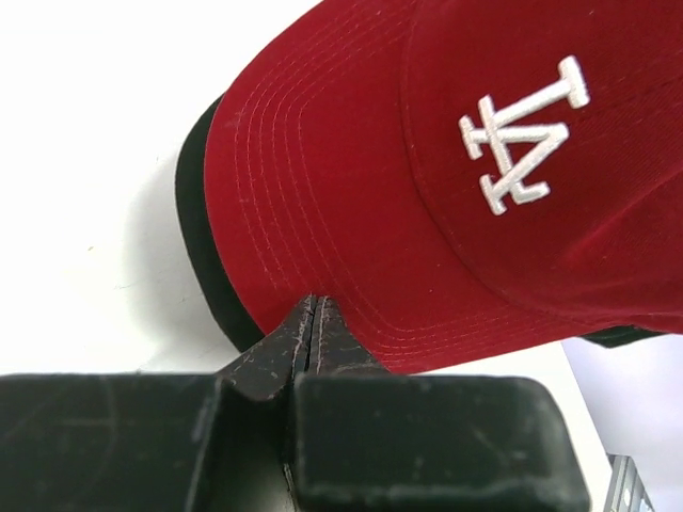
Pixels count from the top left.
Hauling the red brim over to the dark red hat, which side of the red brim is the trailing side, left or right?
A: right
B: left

B: left

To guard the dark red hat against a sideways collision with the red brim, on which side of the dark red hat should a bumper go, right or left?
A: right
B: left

B: left

